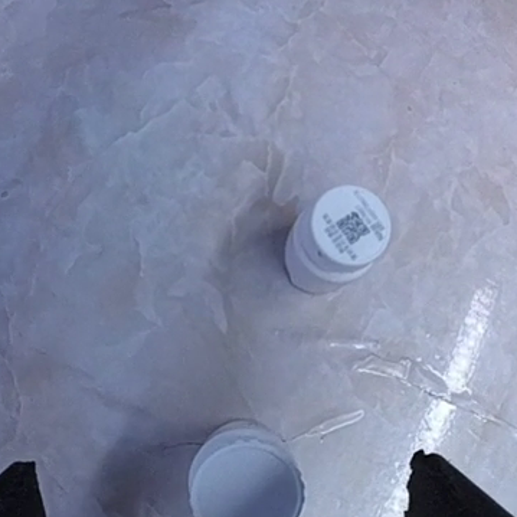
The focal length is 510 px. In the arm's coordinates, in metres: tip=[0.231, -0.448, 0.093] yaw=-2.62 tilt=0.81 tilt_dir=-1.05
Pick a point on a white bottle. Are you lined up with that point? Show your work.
White bottle: at (340, 232)
Where the gripper would land if lowered vertically: (225, 475)
Error right in the picture ~ 0.035 m
Error up in the picture ~ 0.067 m
Picture right, in the arm's axes = (cos(yaw), sin(yaw)) = (cos(-2.62), sin(-2.62)) = (-0.867, -0.498)
Picture up, in the arm's axes = (-sin(yaw), cos(yaw)) = (0.498, -0.867)
Move = error right * picture right + error up * picture up = 0.035 * (-0.867, -0.498) + 0.067 * (0.498, -0.867) = (0.003, -0.076) m
Target = tip + move = (0.231, -0.448) + (0.003, -0.076) = (0.234, -0.524) m
Length of the move = sqrt(0.003**2 + (-0.076)**2) = 0.076 m
Lined up (within 0.02 m)? 0.076 >= 0.02, so no
